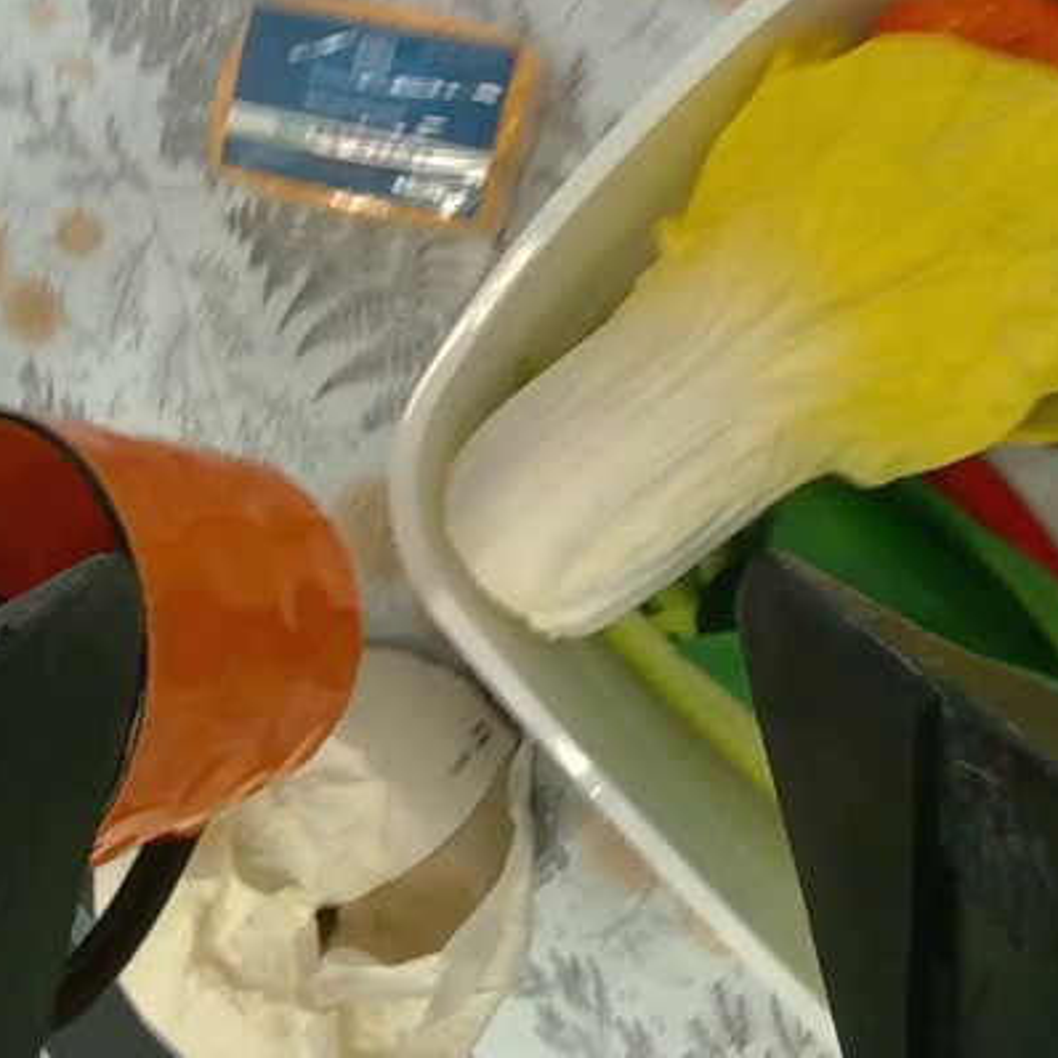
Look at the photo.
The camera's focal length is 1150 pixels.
> Viewing this photo the right way up, on which side of the blue-orange packet seen at (376, 105) does the yellow cabbage appear: right or left?
right
> Would a coin placed midway between the blue-orange packet seen at (376, 105) and the yellow cabbage be on the right of the yellow cabbage in the photo?
no
> With equal real widths, which would appear wider in the image: the blue-orange packet seen at (376, 105) or the mug?
the mug
